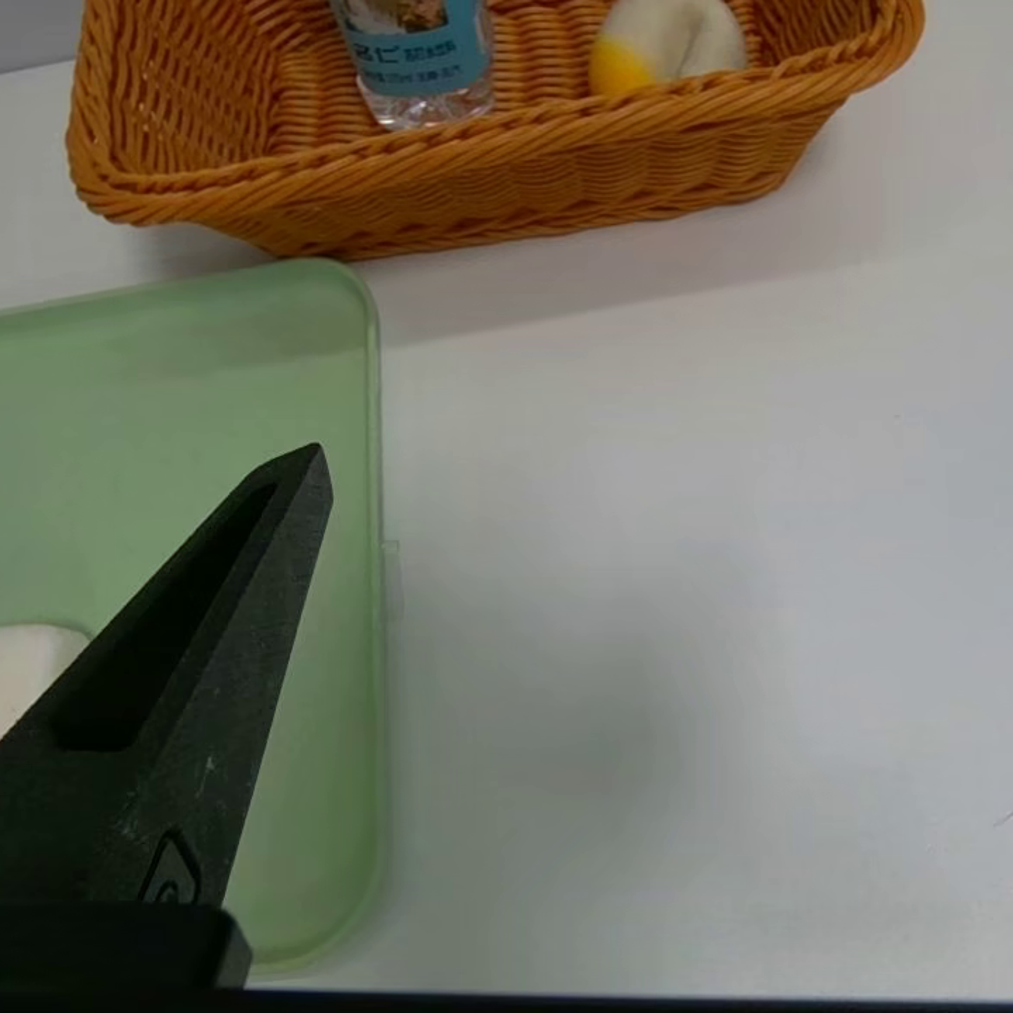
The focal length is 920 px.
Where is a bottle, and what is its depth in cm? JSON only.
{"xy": [403, 65], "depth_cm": 36.7}
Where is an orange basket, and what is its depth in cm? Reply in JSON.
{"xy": [228, 138], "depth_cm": 39.3}
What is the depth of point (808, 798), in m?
0.286
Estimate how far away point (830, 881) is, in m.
0.276
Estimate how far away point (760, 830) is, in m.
0.284
